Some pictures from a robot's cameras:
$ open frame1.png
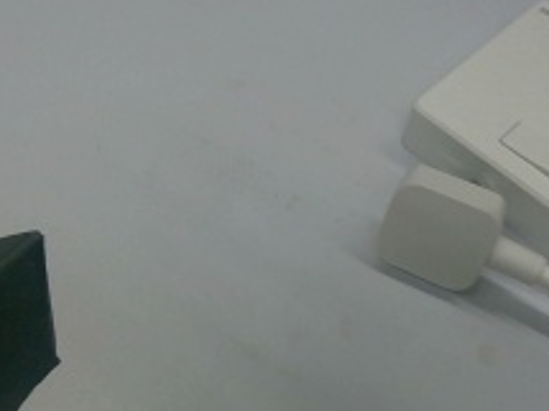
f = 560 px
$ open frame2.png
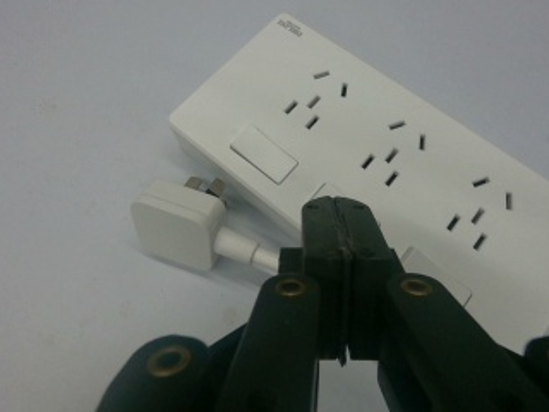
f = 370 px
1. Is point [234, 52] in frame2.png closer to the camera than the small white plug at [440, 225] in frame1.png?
no
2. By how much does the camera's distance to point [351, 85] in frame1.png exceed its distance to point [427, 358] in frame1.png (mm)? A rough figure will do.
approximately 63 millimeters
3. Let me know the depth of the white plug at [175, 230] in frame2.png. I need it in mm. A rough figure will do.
approximately 154 millimeters
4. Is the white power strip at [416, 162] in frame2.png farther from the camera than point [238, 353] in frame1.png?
no
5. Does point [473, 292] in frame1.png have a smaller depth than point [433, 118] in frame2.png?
no
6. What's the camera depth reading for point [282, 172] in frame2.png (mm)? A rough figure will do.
approximately 162 millimeters
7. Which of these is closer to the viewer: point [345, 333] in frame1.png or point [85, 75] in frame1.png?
point [345, 333] in frame1.png
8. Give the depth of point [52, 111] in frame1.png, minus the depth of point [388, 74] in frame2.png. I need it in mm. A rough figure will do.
46 millimeters
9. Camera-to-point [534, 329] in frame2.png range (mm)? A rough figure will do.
approximately 133 millimeters
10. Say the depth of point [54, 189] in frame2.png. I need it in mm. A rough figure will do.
approximately 196 millimeters
